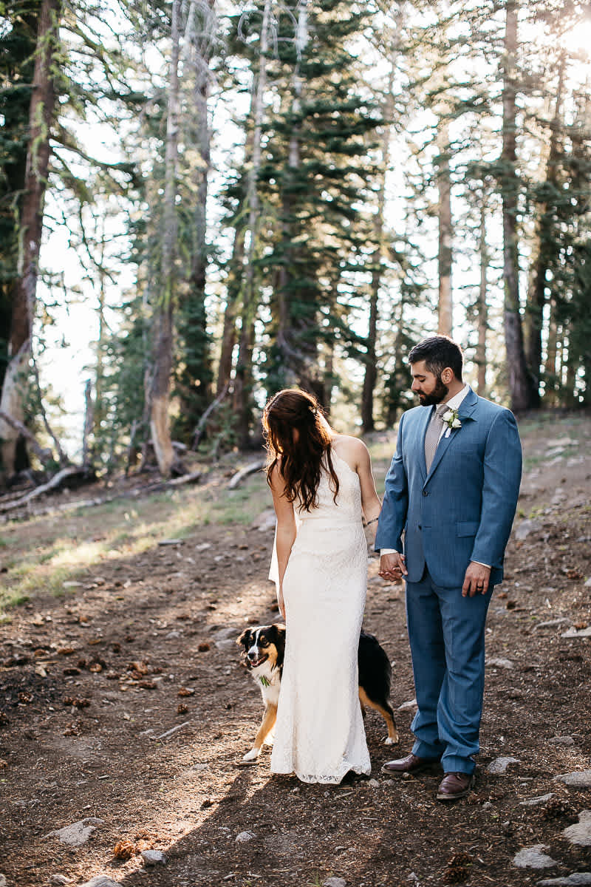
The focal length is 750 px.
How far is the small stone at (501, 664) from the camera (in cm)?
575.8
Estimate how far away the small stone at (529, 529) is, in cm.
928.9
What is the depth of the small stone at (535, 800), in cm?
368.8
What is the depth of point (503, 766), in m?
4.176
